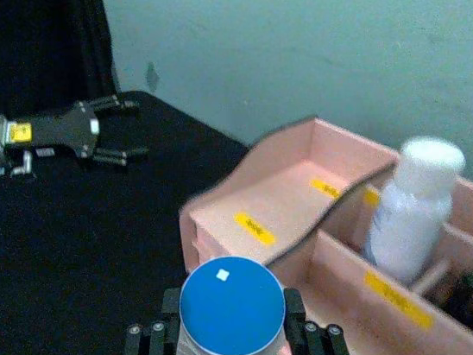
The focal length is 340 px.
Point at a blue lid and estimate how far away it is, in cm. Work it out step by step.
Pixel: (232, 305)
Opposite edges: (179, 307), (284, 307)
Apparent size = 284 - 179 = 105 px
Physical size ≈ 4.6 cm
Depth = focal length × physical size / apparent size = 340 × 4.6 / 105 = 14.9 cm
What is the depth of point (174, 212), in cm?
47.3
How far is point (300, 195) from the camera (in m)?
0.36
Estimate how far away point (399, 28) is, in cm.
35.1
